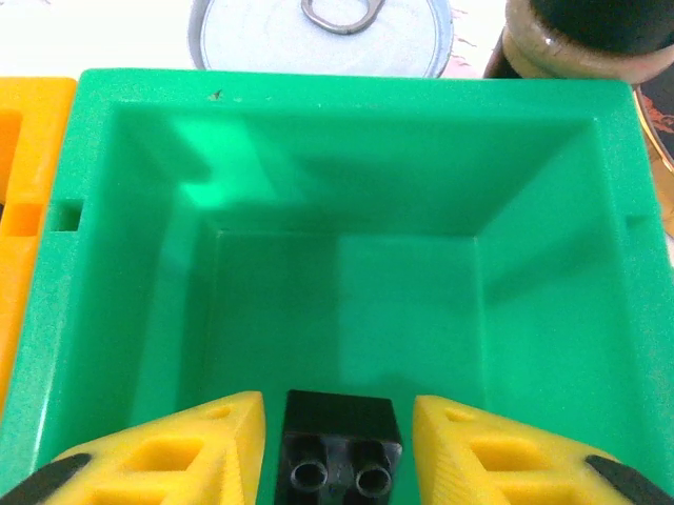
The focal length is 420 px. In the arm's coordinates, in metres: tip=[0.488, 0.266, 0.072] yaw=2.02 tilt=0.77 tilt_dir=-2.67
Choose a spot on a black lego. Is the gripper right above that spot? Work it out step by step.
Black lego: pixel (339, 437)
Going straight down, the gripper lands at: (339, 415)
Offset right in the picture: about 0.000 m
Offset up in the picture: about -0.003 m
Picture right, in the arm's axes = (cos(yaw), sin(yaw)) = (cos(2.02), sin(2.02)) = (-0.434, 0.901)
Picture up, in the arm's axes = (-sin(yaw), cos(yaw)) = (-0.901, -0.434)
Move = offset right * picture right + offset up * picture up = 0.000 * (-0.434, 0.901) + (-0.003) * (-0.901, -0.434) = (0.003, 0.001) m
Goal = tip + move = (0.488, 0.266) + (0.003, 0.001) = (0.491, 0.267) m
Length of the move = sqrt(0.003^2 + 0.001^2) = 0.003 m
Lined up (within 0.02 m)? 0.003 < 0.02, so yes
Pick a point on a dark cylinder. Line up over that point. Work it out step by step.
Dark cylinder: pixel (585, 32)
Going straight down, the gripper lands at: (339, 415)
Offset right in the picture: about 0.053 m
Offset up in the picture: about 0.078 m
Picture right, in the arm's axes = (cos(yaw), sin(yaw)) = (cos(2.02), sin(2.02)) = (-0.434, 0.901)
Picture up, in the arm's axes = (-sin(yaw), cos(yaw)) = (-0.901, -0.434)
Move = offset right * picture right + offset up * picture up = 0.053 * (-0.434, 0.901) + 0.078 * (-0.901, -0.434) = (-0.093, 0.014) m
Goal = tip + move = (0.488, 0.266) + (-0.093, 0.014) = (0.395, 0.280) m
Length of the move = sqrt((-0.093)^2 + 0.014^2) = 0.094 m
Already lined up (within 0.02 m)? 0.094 >= 0.02, so no
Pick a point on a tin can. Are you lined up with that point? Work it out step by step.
Tin can: pixel (321, 32)
Going straight down, the gripper lands at: (339, 415)
Offset right in the picture: about -0.006 m
Offset up in the picture: about 0.104 m
Picture right, in the arm's axes = (cos(yaw), sin(yaw)) = (cos(2.02), sin(2.02)) = (-0.434, 0.901)
Picture up, in the arm's axes = (-sin(yaw), cos(yaw)) = (-0.901, -0.434)
Move = offset right * picture right + offset up * picture up = -0.006 * (-0.434, 0.901) + 0.104 * (-0.901, -0.434) = (-0.091, -0.051) m
Goal = tip + move = (0.488, 0.266) + (-0.091, -0.051) = (0.397, 0.215) m
Length of the move = sqrt((-0.091)^2 + (-0.051)^2) = 0.104 m
Lined up (within 0.02 m)? 0.104 >= 0.02, so no
